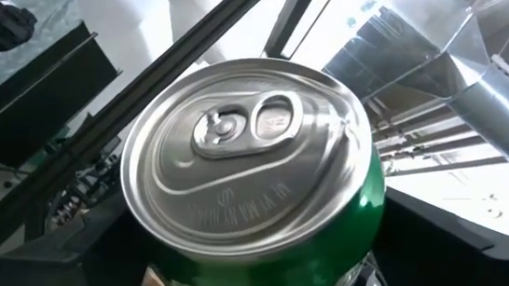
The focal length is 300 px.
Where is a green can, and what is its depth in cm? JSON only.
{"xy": [254, 187], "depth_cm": 7.2}
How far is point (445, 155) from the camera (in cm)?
323.6
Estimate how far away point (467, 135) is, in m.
2.85
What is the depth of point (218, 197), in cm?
7.3
